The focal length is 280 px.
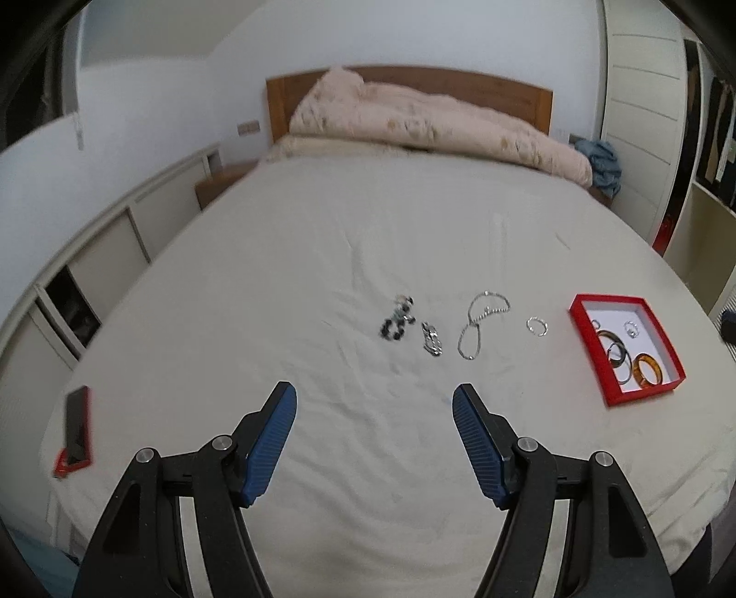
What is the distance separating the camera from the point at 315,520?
222 mm

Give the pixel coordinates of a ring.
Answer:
(537, 325)

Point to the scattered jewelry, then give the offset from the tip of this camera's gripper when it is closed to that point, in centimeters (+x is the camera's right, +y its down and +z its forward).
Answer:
[473,324], offset (15.2, -1.7, 27.9)

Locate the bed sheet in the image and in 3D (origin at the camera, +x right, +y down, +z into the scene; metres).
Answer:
(368, 220), at (-0.012, -0.226, 0.669)

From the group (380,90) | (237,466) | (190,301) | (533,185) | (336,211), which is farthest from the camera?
(380,90)

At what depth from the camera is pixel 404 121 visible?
1129 millimetres

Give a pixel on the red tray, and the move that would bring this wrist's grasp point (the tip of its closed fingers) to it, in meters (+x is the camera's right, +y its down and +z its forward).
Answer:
(580, 307), offset (0.360, -0.044, 0.267)

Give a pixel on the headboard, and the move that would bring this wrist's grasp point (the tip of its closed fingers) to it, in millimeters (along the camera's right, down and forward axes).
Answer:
(506, 87), offset (829, -1433, 1062)

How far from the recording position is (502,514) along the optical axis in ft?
0.703

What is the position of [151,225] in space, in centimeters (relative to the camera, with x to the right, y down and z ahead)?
(-115.9, -45.7, 108.9)

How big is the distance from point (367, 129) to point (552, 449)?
55.15 inches

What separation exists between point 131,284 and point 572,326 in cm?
166.0

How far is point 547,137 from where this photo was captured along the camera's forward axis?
1.101 m

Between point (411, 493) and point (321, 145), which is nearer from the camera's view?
point (411, 493)

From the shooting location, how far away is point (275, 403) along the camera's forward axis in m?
0.094

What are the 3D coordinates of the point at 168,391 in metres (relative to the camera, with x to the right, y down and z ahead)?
(-0.301, 0.115, 0.324)

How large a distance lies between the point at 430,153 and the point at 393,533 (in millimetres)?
1475

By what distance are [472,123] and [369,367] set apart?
1358mm

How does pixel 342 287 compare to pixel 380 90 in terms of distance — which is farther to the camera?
pixel 380 90

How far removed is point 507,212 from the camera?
724 mm

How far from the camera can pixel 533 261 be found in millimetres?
538

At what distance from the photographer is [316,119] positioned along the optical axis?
1162 mm
